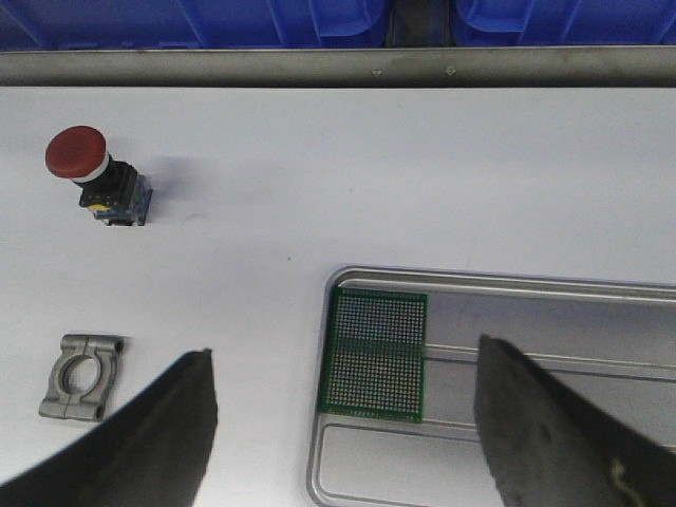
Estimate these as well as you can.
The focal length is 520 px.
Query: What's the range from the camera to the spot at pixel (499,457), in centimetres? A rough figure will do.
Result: It's 10 centimetres away.
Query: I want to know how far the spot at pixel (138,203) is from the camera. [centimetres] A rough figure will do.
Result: About 38 centimetres from the camera.
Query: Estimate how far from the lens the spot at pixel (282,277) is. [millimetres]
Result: It's roughly 356 millimetres from the lens.
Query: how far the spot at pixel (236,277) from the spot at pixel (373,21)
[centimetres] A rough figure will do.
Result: Straight line: 21 centimetres.
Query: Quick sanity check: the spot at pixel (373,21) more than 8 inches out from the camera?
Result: yep
